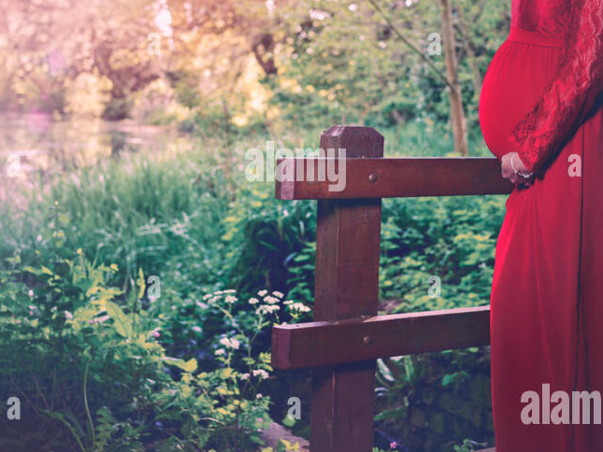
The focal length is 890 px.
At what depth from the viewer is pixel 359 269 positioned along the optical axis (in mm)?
3104

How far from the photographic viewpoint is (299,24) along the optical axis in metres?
12.4

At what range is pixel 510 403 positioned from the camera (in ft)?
10.1

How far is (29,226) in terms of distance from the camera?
29.1ft

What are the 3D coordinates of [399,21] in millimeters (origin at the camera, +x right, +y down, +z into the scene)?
(1223, -2549, 11019)

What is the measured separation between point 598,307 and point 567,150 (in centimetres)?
54

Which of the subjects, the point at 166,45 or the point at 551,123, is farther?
the point at 166,45

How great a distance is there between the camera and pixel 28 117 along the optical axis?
34823 mm

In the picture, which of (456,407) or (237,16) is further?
(237,16)

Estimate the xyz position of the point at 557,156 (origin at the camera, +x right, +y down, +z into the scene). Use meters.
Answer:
(0.85, -0.23, 2.95)

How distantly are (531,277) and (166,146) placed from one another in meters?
10.8

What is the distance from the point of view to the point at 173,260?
25.2 ft

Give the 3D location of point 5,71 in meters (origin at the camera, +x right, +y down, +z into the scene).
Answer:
(-9.31, -4.86, 27.70)

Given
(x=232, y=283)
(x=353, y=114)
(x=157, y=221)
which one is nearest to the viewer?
(x=232, y=283)

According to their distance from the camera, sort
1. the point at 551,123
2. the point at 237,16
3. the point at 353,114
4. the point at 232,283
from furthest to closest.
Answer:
the point at 237,16 → the point at 353,114 → the point at 232,283 → the point at 551,123

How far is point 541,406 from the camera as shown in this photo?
2992mm

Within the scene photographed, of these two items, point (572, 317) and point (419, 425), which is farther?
point (419, 425)

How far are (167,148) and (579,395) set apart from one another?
10.5 meters

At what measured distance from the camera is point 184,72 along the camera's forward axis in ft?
43.4

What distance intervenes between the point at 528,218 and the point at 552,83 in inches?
18.3

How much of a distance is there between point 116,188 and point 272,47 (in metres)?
8.69

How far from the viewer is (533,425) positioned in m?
3.02

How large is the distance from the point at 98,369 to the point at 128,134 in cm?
1781
